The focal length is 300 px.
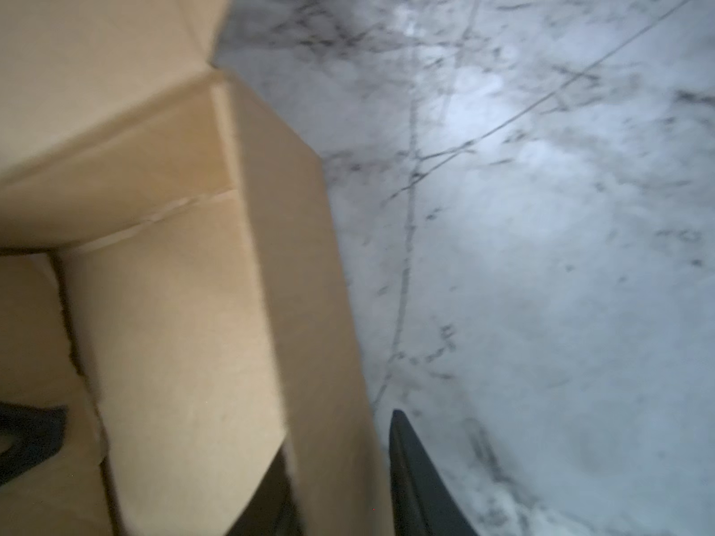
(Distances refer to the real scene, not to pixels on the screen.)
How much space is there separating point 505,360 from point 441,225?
0.05 meters

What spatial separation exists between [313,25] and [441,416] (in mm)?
140

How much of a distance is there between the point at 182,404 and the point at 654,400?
166 millimetres

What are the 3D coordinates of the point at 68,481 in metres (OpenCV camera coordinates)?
(-0.122, 0.084, 0.128)

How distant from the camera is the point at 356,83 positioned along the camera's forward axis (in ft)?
0.35

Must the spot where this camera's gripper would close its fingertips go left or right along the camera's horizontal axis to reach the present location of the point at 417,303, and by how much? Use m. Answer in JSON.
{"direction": "right", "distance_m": 0.021}

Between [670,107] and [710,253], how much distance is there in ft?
0.13

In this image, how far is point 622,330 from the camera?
9.1 centimetres

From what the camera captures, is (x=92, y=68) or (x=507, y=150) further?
(x=507, y=150)

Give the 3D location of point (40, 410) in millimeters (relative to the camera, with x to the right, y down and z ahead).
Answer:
(-132, 55, 125)

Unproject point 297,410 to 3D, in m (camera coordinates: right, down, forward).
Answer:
(-0.014, 0.030, 0.068)

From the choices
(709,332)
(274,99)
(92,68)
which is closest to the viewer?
(92,68)

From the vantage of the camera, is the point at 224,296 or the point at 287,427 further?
the point at 224,296

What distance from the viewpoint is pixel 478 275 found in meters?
0.10

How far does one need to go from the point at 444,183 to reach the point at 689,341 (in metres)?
0.08

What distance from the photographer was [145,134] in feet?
0.21

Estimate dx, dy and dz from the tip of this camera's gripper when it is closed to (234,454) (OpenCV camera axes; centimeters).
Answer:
(-4.9, 2.1, 2.5)

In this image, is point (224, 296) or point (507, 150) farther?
point (224, 296)

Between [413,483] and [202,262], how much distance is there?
10.1cm

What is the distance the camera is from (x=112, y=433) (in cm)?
13.7

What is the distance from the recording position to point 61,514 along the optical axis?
12.5cm

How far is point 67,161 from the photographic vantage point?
0.222 feet

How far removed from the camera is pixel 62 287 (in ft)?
0.45

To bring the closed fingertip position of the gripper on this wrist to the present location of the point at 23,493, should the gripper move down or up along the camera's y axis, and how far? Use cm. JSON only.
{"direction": "down", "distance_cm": 3.3}

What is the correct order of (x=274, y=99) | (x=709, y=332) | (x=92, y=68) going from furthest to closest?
(x=274, y=99) → (x=709, y=332) → (x=92, y=68)

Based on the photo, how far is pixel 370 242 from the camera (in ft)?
0.35

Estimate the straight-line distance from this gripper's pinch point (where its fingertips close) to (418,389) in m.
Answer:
0.03
